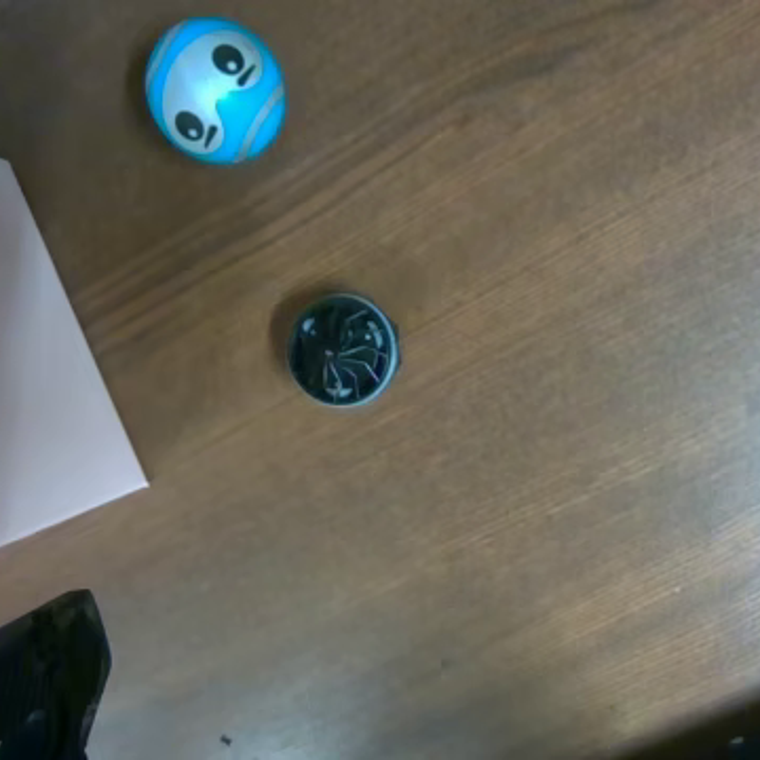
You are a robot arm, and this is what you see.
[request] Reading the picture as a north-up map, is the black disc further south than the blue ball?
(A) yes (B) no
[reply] (A)
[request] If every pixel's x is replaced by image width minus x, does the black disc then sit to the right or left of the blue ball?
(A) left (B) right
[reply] (A)
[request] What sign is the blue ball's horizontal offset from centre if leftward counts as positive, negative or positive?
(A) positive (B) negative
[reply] (A)
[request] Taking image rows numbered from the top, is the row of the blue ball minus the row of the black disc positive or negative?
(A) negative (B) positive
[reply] (A)
